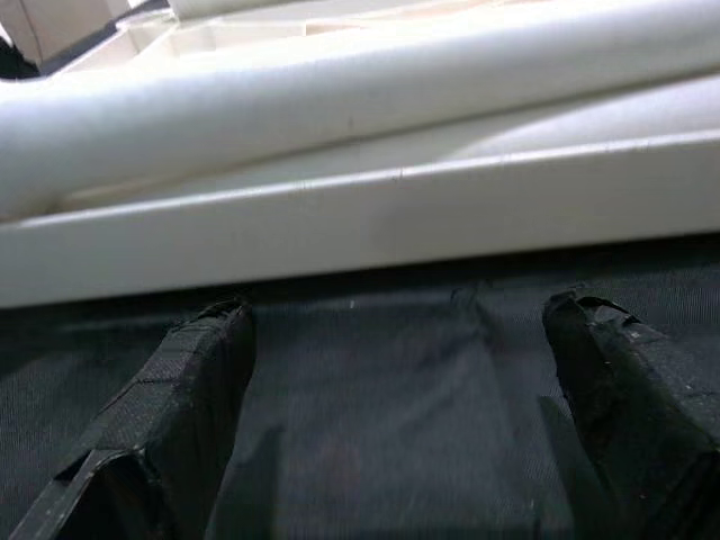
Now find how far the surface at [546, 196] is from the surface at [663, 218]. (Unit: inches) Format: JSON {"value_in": 1.4}
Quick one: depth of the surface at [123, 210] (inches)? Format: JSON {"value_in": 5.1}
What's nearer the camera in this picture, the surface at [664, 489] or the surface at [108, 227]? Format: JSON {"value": "surface at [664, 489]"}
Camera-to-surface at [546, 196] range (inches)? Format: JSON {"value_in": 4.8}
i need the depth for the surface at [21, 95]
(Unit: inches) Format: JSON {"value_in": 5.2}
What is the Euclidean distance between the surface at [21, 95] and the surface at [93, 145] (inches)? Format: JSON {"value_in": 1.0}
